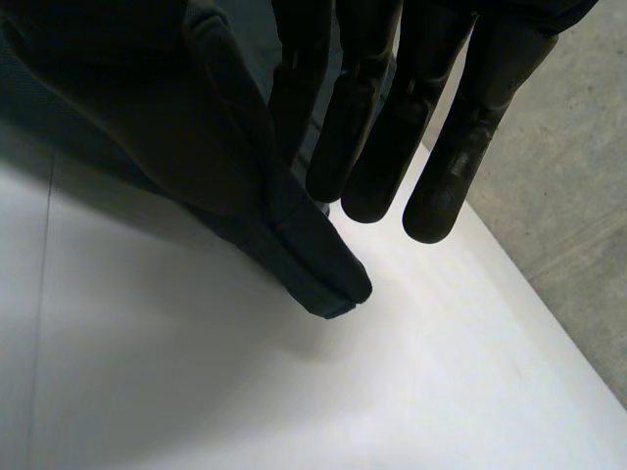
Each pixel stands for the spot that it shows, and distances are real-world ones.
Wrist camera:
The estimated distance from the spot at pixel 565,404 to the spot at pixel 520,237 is 235 mm.
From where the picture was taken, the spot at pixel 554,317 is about 483 mm away.
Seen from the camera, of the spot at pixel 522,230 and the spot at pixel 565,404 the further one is the spot at pixel 522,230.
